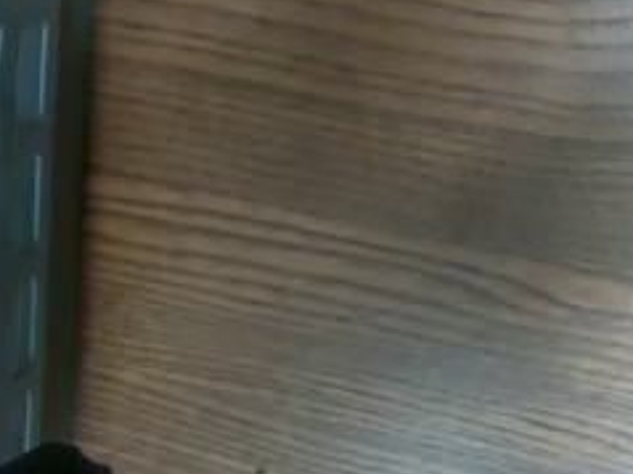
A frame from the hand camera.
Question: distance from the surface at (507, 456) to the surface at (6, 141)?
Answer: Around 18.3 centimeters.

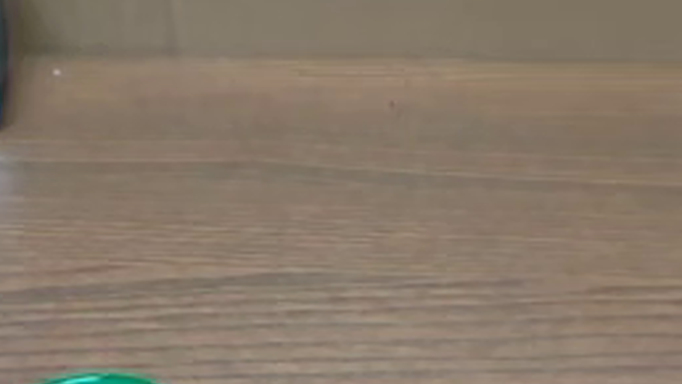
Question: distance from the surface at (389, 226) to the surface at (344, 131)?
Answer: Around 10.6 centimeters.

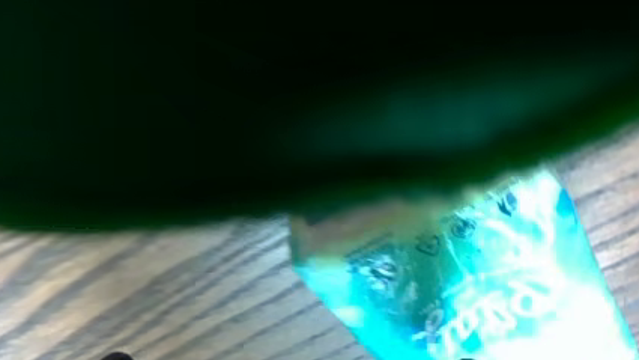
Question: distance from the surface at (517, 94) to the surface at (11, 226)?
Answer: Around 11.9 centimeters.

